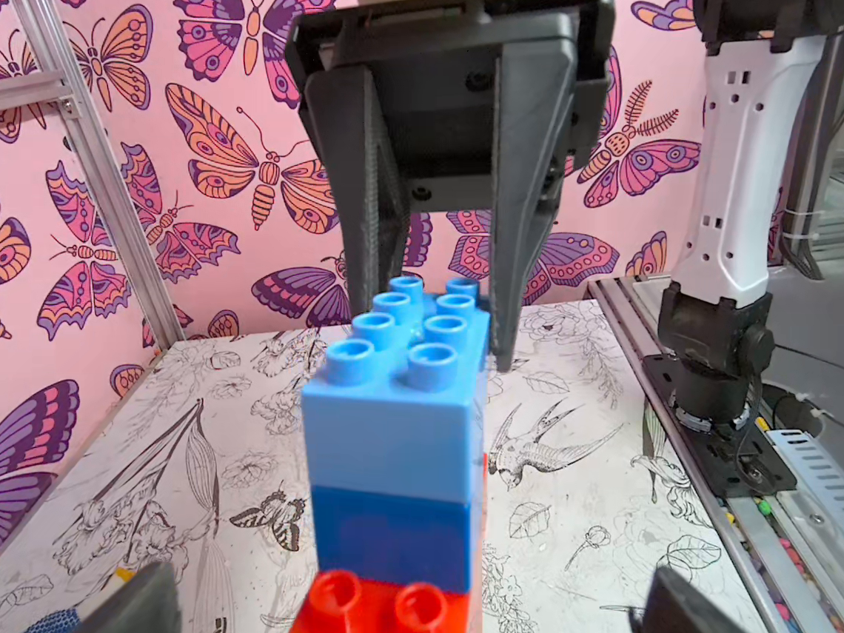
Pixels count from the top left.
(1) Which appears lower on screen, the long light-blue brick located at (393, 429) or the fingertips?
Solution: the fingertips
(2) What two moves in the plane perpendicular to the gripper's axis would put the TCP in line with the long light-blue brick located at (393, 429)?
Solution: left: 0.1 inches; up: 1.3 inches
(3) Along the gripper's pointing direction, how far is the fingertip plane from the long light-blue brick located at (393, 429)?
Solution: 0.2 inches
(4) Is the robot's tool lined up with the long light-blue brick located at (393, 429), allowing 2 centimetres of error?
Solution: no
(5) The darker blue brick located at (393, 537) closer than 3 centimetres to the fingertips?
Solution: yes
